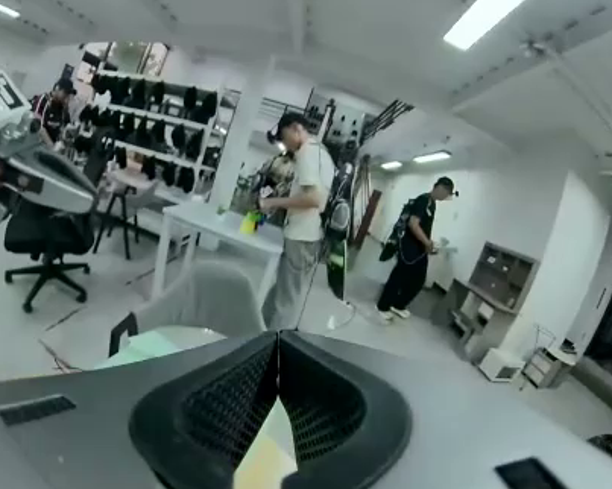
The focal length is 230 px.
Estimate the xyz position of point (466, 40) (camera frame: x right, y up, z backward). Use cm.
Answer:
(110.4, 129.0, -99.8)

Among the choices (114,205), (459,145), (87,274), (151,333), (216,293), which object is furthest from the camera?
(459,145)

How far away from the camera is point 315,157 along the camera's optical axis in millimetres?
1229

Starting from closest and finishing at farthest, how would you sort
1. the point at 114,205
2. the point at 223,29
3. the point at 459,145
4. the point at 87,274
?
the point at 87,274
the point at 114,205
the point at 223,29
the point at 459,145

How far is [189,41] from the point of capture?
2110 millimetres

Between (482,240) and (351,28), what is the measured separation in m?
3.175

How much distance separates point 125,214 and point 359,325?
8.366ft

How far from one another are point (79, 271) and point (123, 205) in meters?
0.678

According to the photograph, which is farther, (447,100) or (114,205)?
(447,100)

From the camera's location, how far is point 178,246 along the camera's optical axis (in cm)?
240.0

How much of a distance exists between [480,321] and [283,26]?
4052 millimetres

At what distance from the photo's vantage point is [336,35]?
1.926m

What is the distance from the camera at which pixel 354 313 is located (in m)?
2.614

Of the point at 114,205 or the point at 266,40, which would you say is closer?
the point at 114,205

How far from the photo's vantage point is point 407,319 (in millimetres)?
2899

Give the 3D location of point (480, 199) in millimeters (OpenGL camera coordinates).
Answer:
(2707, 622, -3063)

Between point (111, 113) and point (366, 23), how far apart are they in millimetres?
3040

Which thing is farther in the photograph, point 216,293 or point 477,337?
point 477,337

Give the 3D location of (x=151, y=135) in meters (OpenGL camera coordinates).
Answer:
(-1.734, 1.194, -2.049)

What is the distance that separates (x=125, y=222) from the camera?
170.8 cm

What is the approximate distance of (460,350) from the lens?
2.461m

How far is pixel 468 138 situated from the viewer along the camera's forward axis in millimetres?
3215

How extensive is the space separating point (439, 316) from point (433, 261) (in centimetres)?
90.9
